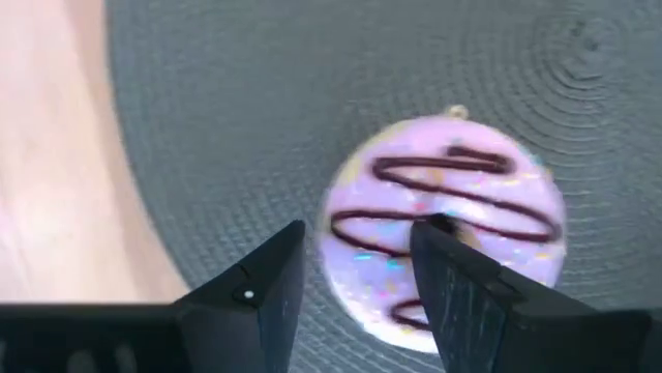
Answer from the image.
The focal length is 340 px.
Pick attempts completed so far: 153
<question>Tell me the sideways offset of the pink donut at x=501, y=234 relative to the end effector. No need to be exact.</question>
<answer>right by 3 centimeters</answer>
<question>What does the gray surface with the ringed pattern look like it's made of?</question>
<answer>Woven or textured material</answer>
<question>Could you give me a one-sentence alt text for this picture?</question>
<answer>A pink donut with dark squiggly drizzle lies on a gray textured surface beneath two black gripper fingers.</answer>
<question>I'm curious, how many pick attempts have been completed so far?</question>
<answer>153 pick attempts</answer>
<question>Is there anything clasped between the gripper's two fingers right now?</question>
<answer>No, nothing appears gripped</answer>
